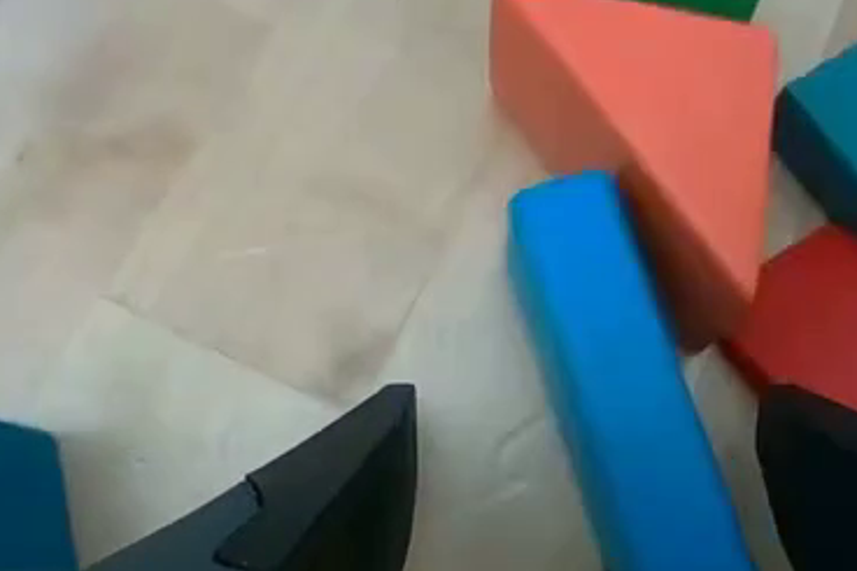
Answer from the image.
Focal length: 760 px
The left-right offset of the long blue block @ x=636, y=453 with respect to the end effector is 5 mm to the right.
Looking through the camera, the long blue block @ x=636, y=453 is about 91 mm away.
